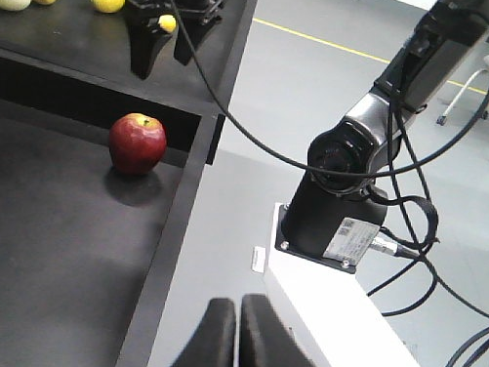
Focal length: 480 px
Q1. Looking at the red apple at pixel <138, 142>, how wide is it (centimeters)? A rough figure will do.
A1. ~8 centimeters

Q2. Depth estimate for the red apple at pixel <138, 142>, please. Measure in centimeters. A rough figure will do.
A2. ~63 centimeters

